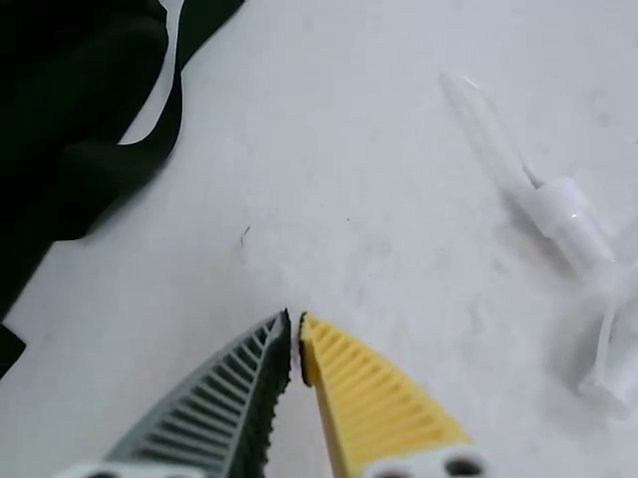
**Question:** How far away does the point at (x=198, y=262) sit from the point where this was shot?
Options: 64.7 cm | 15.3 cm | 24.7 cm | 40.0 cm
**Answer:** 24.7 cm

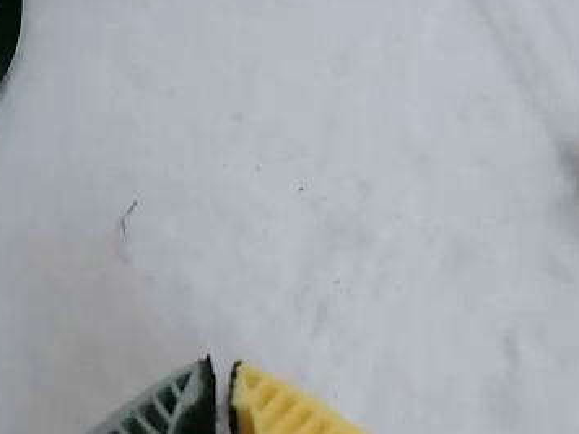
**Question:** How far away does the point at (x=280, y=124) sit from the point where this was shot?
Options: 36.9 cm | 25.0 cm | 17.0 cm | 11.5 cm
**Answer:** 25.0 cm

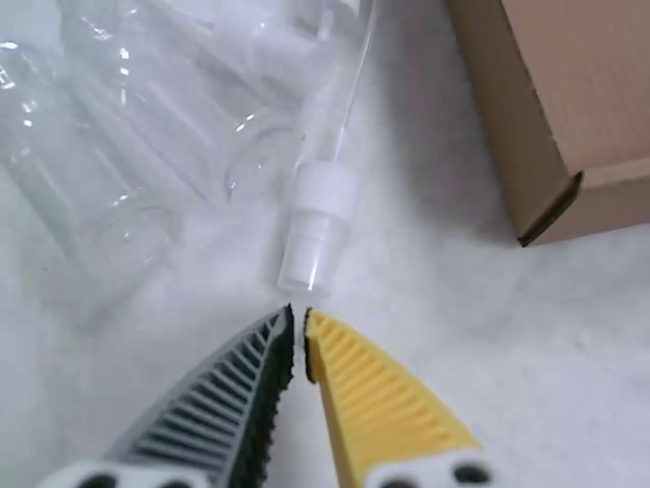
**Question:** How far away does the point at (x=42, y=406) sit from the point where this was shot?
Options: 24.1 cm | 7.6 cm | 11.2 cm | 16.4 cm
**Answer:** 16.4 cm

